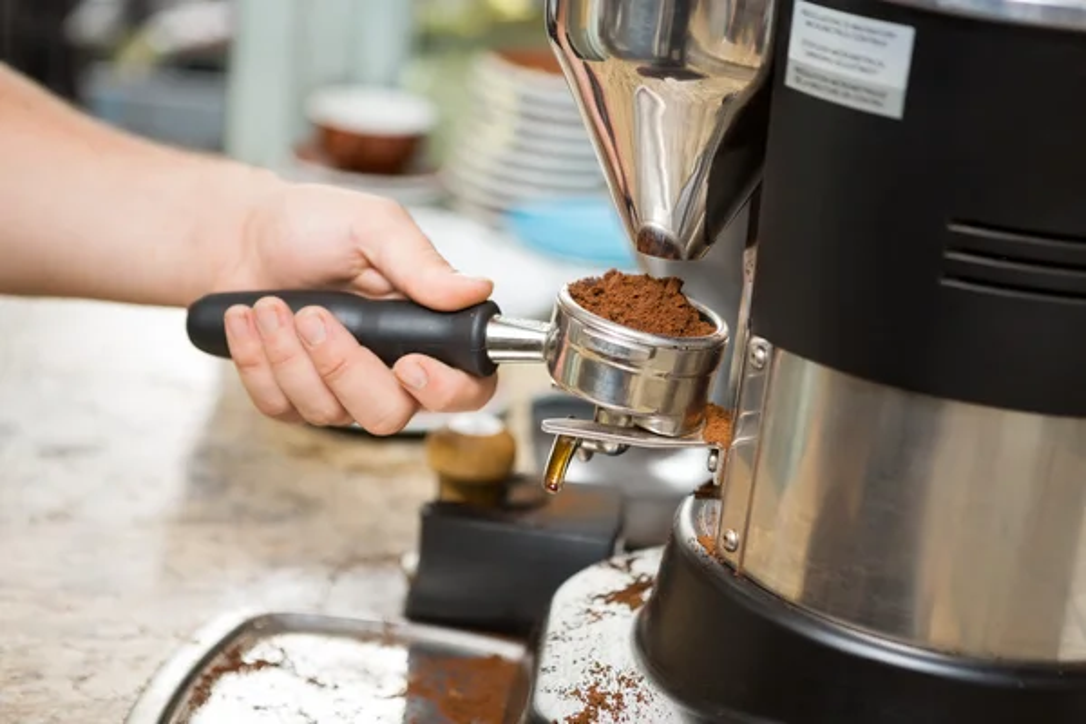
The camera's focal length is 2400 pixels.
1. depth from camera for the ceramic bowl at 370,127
181.0 centimetres.
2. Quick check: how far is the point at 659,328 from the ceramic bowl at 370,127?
About 88.4 centimetres, straight-line.
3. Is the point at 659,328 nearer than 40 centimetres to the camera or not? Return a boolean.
False
